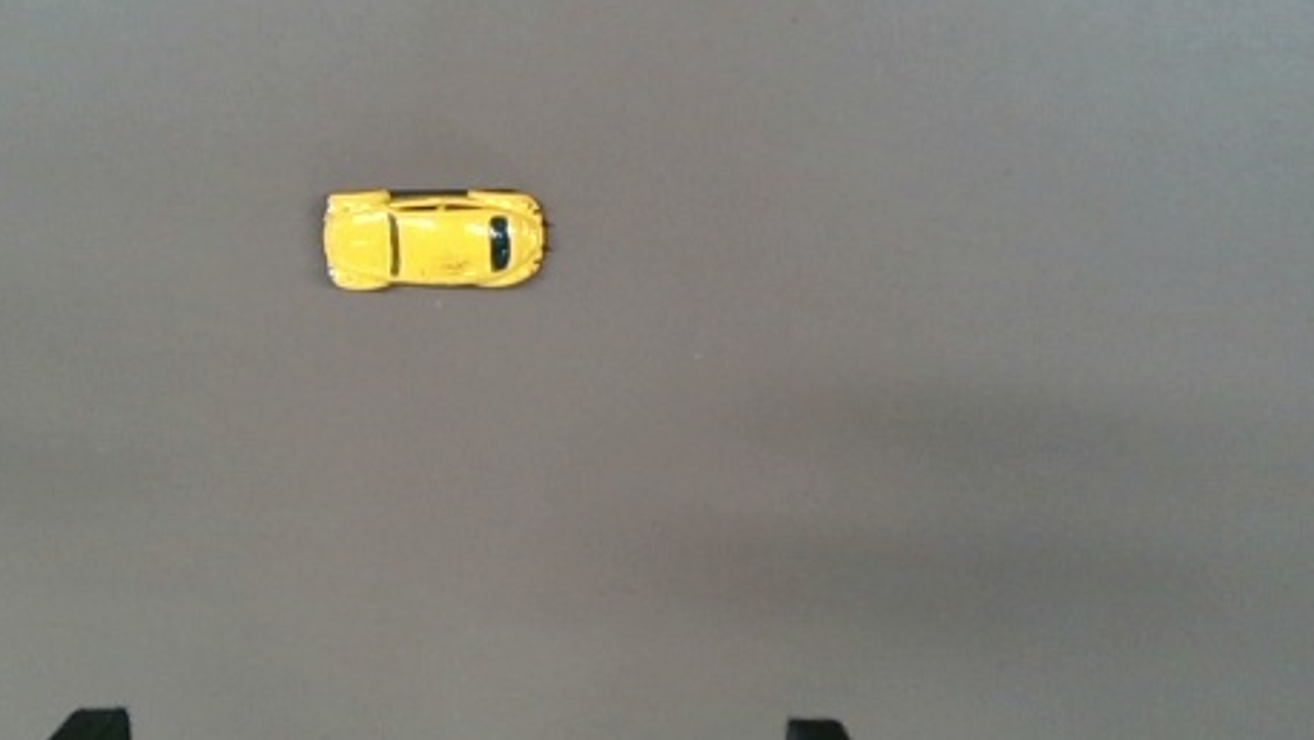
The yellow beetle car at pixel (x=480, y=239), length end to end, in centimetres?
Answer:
Probably 10.4 centimetres.
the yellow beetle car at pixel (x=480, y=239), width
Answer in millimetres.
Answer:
Approximately 44 millimetres.
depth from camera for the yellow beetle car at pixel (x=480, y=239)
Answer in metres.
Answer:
0.519 metres from the camera.
